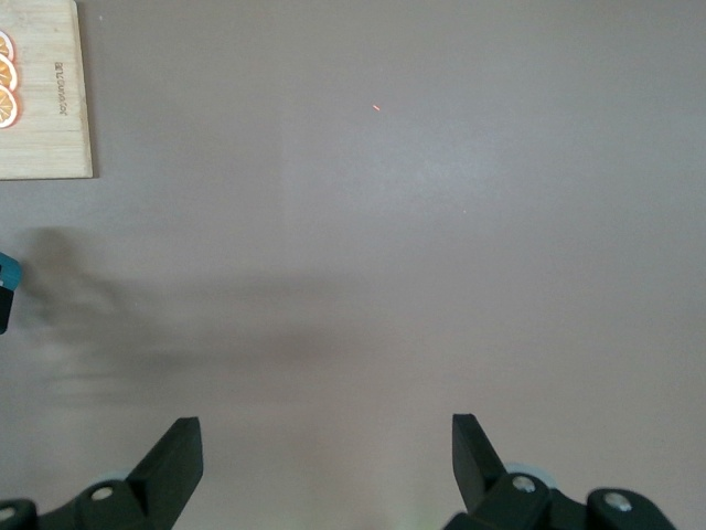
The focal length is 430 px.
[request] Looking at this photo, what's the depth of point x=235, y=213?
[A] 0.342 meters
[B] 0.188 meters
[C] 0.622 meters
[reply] C
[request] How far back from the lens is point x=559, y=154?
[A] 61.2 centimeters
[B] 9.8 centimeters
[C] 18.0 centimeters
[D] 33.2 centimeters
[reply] A
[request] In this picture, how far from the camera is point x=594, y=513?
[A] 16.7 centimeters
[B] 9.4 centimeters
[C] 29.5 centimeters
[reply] B
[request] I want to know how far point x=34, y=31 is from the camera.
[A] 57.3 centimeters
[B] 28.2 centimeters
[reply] A
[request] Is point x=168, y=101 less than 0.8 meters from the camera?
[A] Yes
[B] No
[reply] A
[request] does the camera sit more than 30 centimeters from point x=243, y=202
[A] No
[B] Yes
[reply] B
